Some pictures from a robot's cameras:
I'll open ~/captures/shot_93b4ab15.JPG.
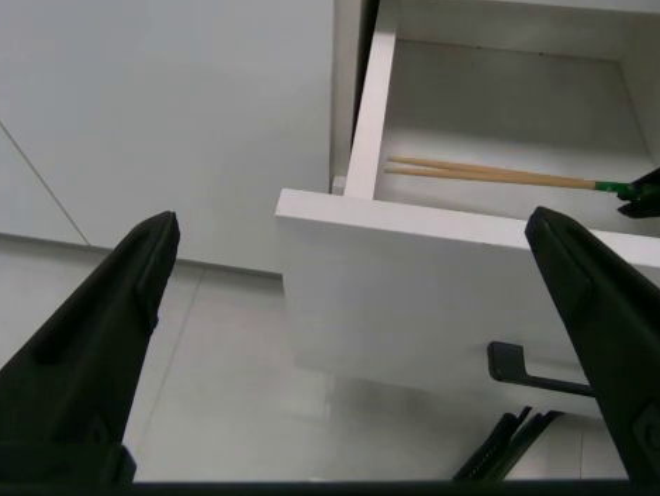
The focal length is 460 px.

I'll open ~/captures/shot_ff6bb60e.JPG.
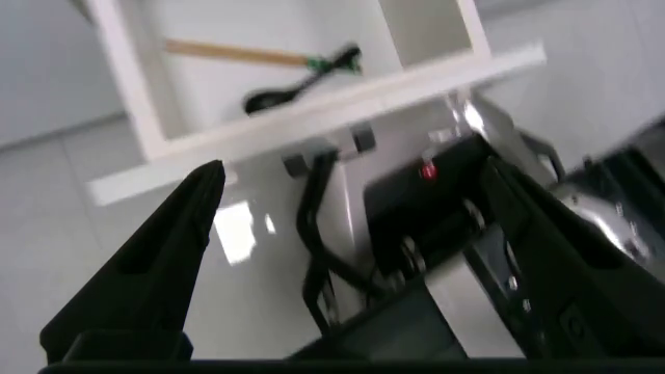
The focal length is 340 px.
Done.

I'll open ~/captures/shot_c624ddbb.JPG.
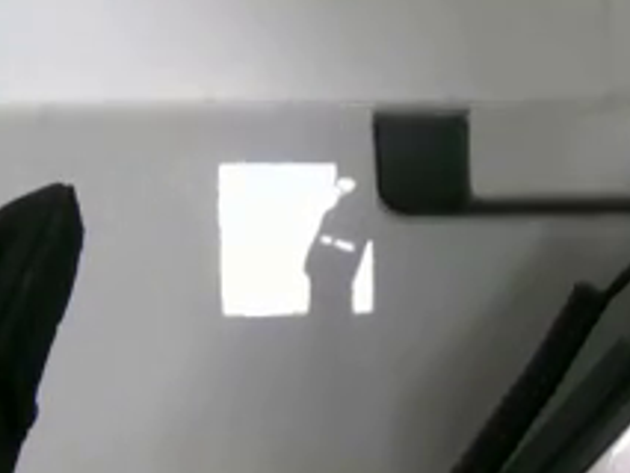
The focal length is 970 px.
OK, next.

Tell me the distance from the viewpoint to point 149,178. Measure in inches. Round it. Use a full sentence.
Relative to the camera, point 149,178 sits at a depth of 11 in.
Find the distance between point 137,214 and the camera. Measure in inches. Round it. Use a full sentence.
Relative to the camera, point 137,214 sits at a depth of 11 in.
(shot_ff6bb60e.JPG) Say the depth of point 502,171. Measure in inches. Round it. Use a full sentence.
Measured from the camera, point 502,171 is 5 in away.
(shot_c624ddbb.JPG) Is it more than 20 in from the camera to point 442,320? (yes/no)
no
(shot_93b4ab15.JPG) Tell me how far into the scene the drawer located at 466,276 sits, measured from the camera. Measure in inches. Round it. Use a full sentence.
The distance between the lens and the drawer located at 466,276 is 9 in.
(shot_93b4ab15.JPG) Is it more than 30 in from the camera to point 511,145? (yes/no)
no
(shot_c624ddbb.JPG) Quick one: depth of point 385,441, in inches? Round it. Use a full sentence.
The estimated depth of point 385,441 from the camera is 12 in.
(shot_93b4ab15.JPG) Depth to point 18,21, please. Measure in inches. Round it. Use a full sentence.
The depth at point 18,21 is 16 in.
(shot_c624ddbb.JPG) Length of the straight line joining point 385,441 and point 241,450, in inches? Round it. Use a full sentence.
From point 385,441 to point 241,450 it is 2 in.
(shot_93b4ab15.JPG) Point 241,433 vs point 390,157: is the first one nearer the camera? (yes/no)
no
